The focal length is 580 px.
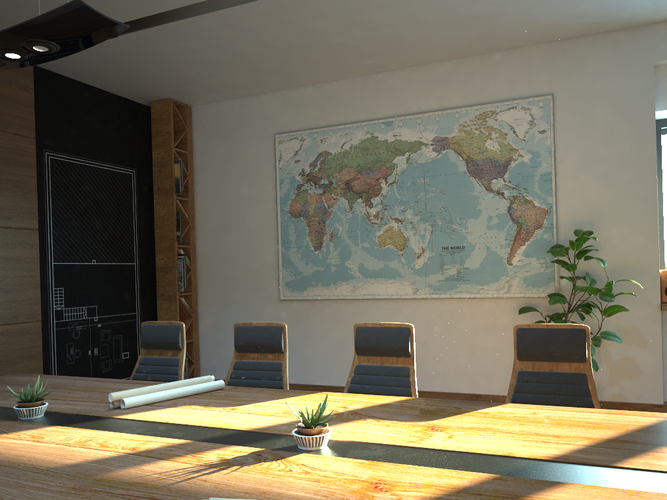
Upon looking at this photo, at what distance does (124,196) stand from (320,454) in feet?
19.4

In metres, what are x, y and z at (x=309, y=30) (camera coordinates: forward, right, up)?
(5.38, -0.22, 2.30)

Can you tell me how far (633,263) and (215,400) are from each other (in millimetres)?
4420

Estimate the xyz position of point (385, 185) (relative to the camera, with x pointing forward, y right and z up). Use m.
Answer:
(6.56, 0.60, 1.04)

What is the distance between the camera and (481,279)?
6146 mm

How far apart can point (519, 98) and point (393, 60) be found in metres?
1.39

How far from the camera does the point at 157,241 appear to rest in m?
7.36

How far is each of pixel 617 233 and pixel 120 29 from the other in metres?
4.84

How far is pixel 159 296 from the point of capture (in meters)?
7.37

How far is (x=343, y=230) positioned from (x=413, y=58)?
204 cm

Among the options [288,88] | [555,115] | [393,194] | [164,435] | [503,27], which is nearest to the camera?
[164,435]

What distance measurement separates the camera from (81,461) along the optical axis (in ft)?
6.67

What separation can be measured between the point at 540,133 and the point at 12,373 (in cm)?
576

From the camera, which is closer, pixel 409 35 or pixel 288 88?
pixel 409 35

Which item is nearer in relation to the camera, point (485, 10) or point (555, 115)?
point (485, 10)

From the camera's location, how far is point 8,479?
6.15 feet

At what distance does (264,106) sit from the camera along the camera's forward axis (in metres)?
7.22

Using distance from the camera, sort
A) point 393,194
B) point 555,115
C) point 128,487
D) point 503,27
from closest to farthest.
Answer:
point 128,487
point 503,27
point 555,115
point 393,194

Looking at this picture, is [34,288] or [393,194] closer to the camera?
[34,288]

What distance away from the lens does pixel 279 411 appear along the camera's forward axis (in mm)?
2692

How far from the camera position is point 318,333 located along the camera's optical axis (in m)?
6.96

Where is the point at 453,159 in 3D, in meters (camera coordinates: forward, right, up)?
(6.24, 1.30, 1.26)

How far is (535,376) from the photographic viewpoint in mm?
3171
